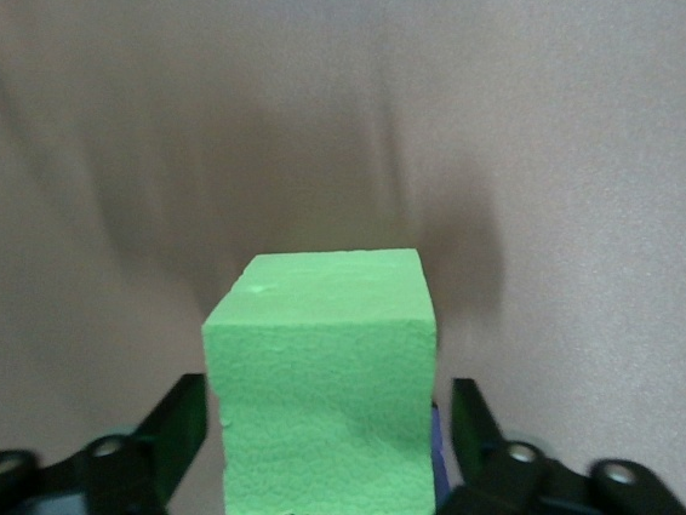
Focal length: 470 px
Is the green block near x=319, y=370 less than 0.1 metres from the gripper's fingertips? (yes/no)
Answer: yes
